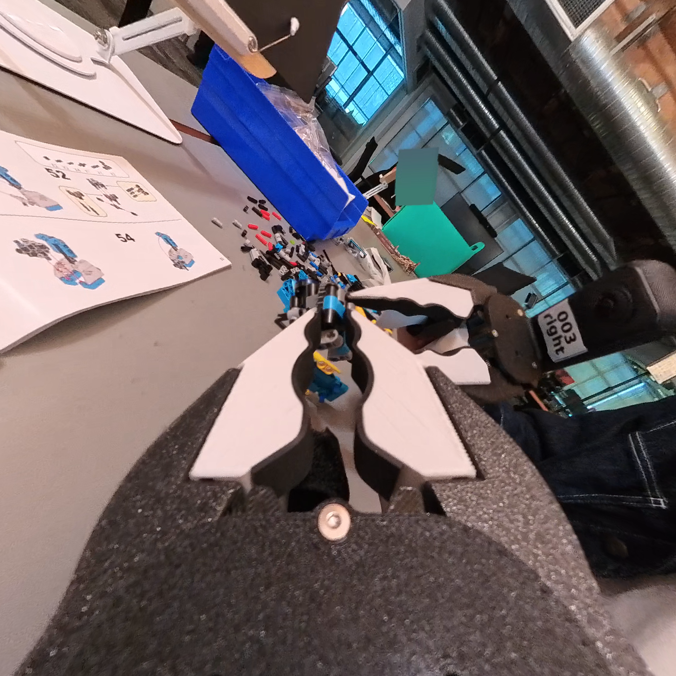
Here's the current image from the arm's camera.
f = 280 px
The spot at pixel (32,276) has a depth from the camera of 5 inches.
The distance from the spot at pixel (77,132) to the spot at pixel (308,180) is 11 inches.
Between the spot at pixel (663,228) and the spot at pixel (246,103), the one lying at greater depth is the spot at pixel (663,228).
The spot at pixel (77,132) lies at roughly 9 inches from the camera.
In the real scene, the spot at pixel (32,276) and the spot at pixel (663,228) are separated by 176 inches, point to point.
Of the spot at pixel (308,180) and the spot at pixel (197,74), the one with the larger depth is the spot at pixel (197,74).
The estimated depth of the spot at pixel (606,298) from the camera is 7 inches.
